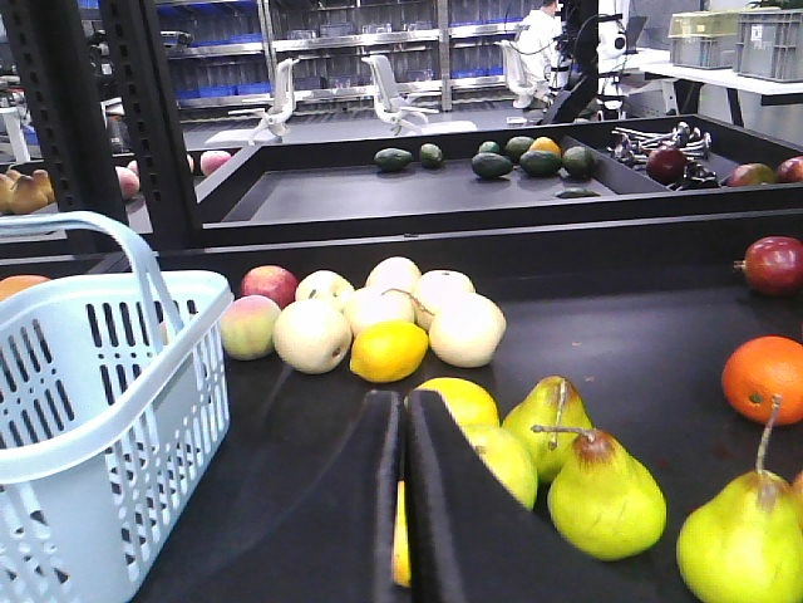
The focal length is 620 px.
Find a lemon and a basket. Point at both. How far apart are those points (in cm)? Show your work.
Lemon: at (389, 348), depth ≈ 64.6 cm
Basket: at (116, 413), depth ≈ 37.0 cm
Offset in the image plane ≈ 15.8 cm
Depth offset = 64.6 - 37.0 = 27.6 cm
Distance = √(offset in the image plane² + depth offset²) = √(15.8² + 27.6²) = 31.8 cm
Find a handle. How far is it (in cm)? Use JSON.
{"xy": [141, 256], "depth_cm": 42.0}
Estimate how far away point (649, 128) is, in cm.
163.5
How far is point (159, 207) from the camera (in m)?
0.912
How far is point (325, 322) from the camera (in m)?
0.677
